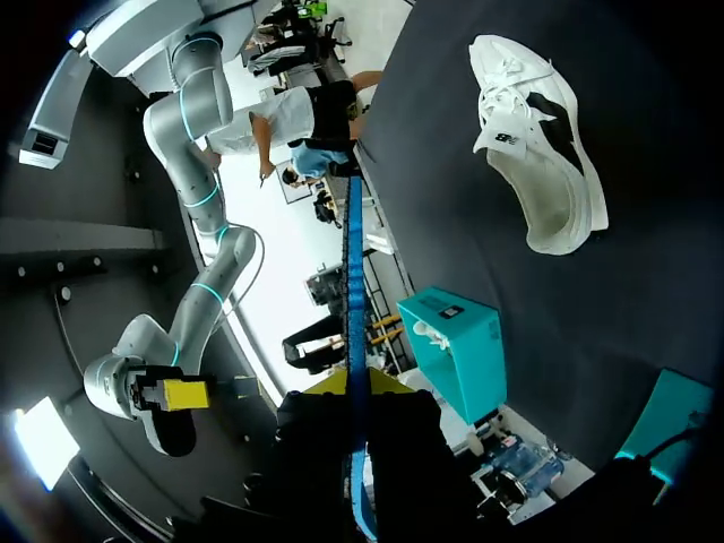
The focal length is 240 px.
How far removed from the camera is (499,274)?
427mm

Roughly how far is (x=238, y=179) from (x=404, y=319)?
3211 mm

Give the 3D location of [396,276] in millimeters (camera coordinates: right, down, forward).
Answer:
(527, -13, 3438)

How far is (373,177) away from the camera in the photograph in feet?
3.027

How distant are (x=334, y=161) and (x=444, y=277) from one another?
208.6 cm

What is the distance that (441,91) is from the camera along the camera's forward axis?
0.330 m

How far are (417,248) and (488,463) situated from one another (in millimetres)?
2544

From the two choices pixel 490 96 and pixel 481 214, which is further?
pixel 481 214

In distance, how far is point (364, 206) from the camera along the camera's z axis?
3.244 metres

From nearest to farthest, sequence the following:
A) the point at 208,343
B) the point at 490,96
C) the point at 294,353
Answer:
the point at 490,96
the point at 294,353
the point at 208,343

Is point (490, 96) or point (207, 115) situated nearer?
point (490, 96)

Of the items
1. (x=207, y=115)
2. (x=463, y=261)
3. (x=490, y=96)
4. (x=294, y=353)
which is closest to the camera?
(x=490, y=96)

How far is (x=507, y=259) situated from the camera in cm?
38.8

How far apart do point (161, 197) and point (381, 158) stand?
3421mm

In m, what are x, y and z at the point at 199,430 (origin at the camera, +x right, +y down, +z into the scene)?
(-1.967, 1.876, 1.980)

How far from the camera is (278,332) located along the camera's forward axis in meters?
3.276

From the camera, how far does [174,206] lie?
2476 millimetres

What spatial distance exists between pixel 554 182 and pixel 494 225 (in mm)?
217

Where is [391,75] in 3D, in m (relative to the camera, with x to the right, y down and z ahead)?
(0.079, -0.503, 0.433)

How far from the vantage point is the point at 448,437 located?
230.4 cm

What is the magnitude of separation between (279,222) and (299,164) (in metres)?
1.098

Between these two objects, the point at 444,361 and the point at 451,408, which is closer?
the point at 444,361

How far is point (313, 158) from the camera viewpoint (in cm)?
220.1
